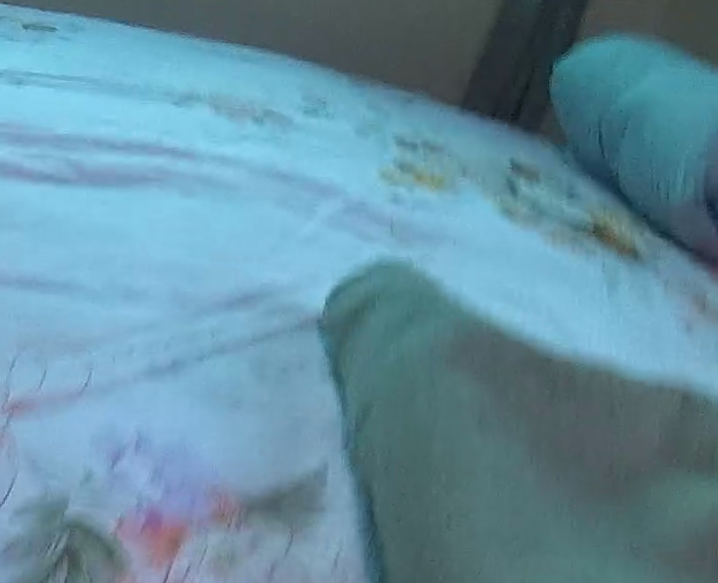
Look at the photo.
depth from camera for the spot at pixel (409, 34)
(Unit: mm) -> Its depth is about 1816 mm.
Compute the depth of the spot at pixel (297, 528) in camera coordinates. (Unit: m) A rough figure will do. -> Close to 0.25 m.
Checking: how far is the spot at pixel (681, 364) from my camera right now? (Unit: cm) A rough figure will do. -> It's roughly 59 cm from the lens.
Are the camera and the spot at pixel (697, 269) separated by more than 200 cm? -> Nope.
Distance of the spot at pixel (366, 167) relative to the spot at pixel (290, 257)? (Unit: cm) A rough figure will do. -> The distance is about 29 cm.
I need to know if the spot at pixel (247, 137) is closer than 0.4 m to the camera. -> Nope.
